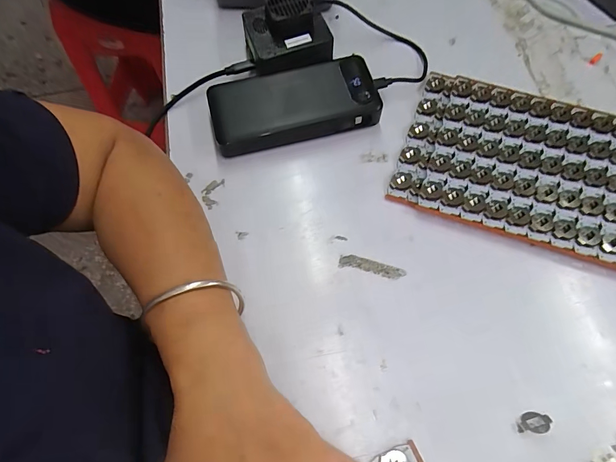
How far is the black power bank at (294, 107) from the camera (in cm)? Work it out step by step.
Edges: (211, 127), (377, 89)
True size ≈ 16.5 cm
Size in pixels = √((377 − 211)² + (127 − 89)²) = 170 px
Focal length ≈ 370 px
Distance = focal length × true size / size in pixels = 370 × 16.5 / 170 = 35.9 cm
